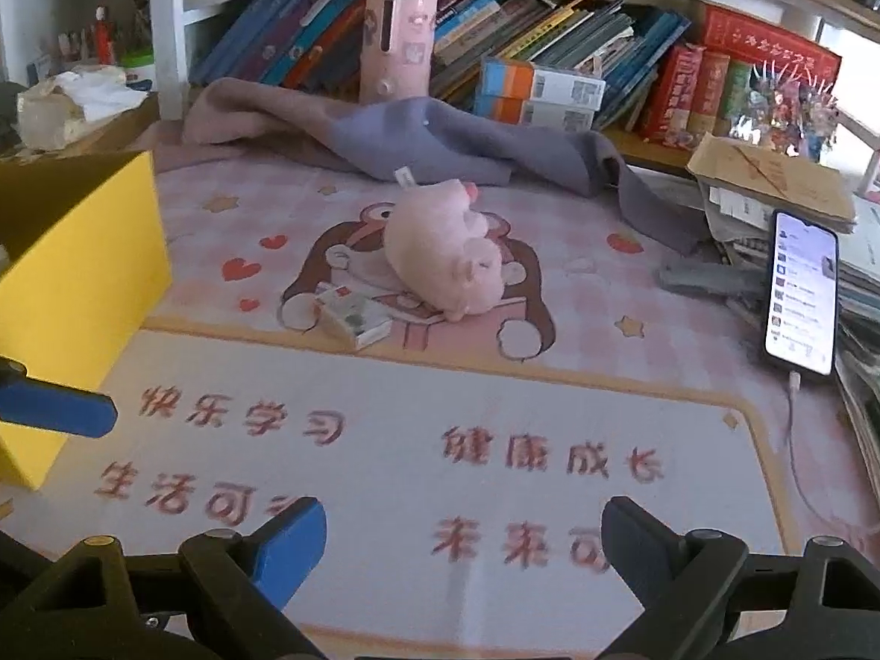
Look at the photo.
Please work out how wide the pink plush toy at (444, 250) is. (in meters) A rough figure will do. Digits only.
0.08
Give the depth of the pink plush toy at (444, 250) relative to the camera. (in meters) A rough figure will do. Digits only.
0.38
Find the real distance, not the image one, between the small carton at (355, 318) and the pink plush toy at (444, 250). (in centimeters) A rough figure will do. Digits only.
8
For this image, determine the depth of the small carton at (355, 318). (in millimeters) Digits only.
374
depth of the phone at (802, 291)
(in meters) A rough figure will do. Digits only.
0.42
